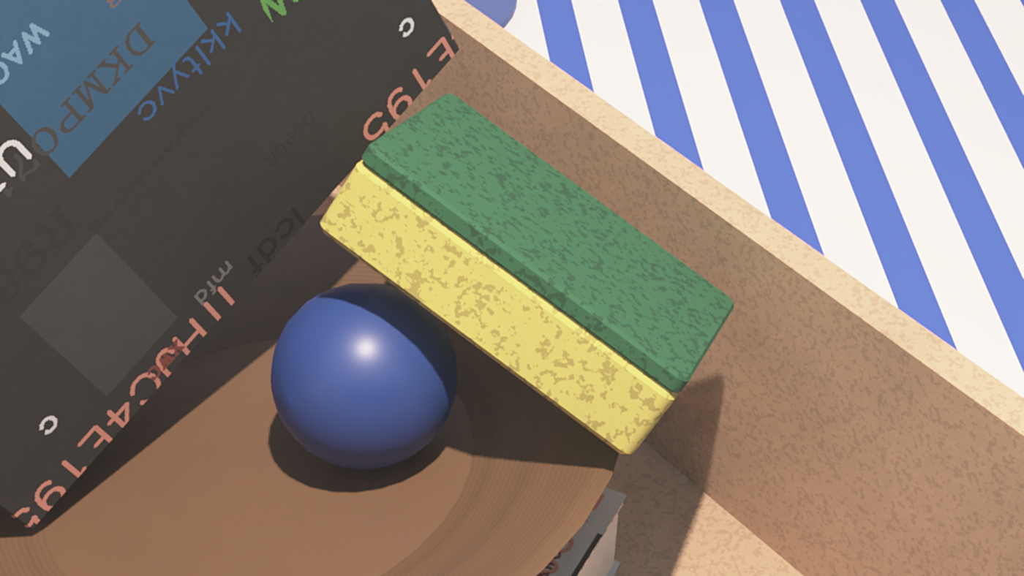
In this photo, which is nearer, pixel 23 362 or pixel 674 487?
pixel 23 362

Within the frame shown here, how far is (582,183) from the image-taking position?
671mm

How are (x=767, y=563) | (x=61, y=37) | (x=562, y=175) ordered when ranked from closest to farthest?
(x=61, y=37), (x=562, y=175), (x=767, y=563)

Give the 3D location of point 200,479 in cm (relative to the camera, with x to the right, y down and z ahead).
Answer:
(-9.6, 5.9, 62.3)

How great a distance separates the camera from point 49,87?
1.734 ft

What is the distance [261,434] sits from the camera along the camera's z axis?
25.05 inches

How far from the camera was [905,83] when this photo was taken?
2.890 ft

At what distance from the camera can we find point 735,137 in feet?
2.782

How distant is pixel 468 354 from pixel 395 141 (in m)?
0.103

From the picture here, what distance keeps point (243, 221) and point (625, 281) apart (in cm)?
11.9

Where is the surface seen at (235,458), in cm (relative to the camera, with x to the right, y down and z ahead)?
(-8.6, 5.3, 62.8)

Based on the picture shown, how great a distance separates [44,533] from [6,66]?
0.537ft

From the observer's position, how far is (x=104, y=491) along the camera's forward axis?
2.048 feet

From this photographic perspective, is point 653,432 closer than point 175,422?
No

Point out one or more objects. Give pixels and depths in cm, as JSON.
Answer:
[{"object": "ball", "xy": [363, 376], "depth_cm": 57.9}]

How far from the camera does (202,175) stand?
58.6 cm

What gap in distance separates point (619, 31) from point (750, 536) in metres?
0.306

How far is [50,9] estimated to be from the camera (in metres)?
0.516
